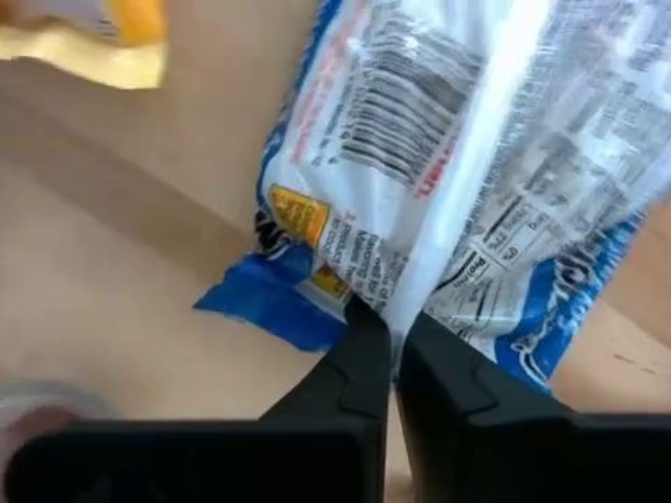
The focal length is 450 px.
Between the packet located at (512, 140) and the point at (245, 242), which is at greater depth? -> The point at (245, 242).
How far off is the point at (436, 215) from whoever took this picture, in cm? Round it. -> Approximately 10 centimeters.
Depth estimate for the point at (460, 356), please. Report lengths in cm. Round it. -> It's roughly 7 centimeters from the lens.
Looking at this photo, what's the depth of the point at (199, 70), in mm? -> 127 millimeters.
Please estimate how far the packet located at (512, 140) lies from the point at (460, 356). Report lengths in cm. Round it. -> approx 5 centimeters
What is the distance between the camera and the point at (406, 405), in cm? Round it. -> The depth is 9 centimeters.
